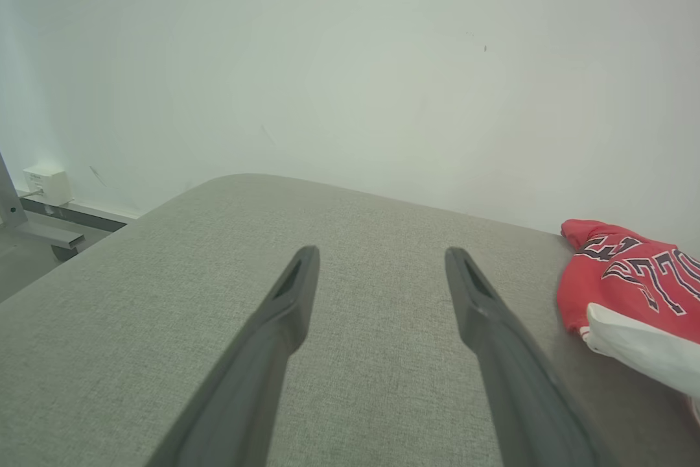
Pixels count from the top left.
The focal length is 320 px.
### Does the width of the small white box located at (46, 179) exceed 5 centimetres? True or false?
true

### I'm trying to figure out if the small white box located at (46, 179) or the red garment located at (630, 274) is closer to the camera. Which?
the red garment

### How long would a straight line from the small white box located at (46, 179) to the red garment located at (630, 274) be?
about 1.150 metres

